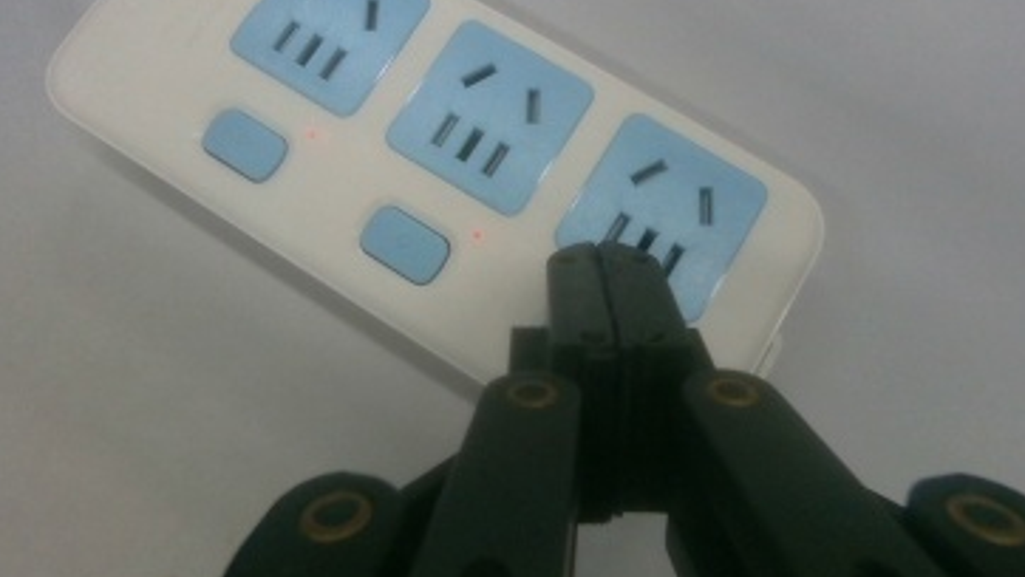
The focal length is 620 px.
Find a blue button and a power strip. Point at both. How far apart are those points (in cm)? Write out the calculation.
Blue button: pixel (403, 244), depth ~ 12.7 cm
Power strip: pixel (409, 142), depth ~ 13.1 cm
Offset across the image ~ 2.2 cm
Depth offset = 13.1 - 12.7 = 0.4 cm
Straight-line distance = sqrt(offset across the image**2 + depth offset**2) = sqrt(2.2**2 + 0.4**2) = 2.2 cm
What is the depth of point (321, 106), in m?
0.132
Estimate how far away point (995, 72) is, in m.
0.163
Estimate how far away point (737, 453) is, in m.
0.061
